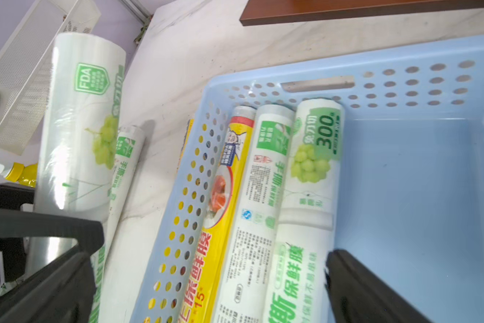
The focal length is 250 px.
Query: How much does the wrist need to advance for the fingertips to be even with the plastic wrap roll near (82, 113)?
Result: approximately 0.083 meters
Query: what in-plane offset gets the end effector aligned with the plastic wrap roll near (82, 113) in the wrist cam view
Result: left: 0.083 meters, then up: 0.023 meters
Query: Looking at this photo, what's the depth of the light blue basket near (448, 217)?
Result: approximately 0.192 meters
Query: How far left/right must the TCP travel to sit in line with the light blue basket?
Result: right: 0.189 meters
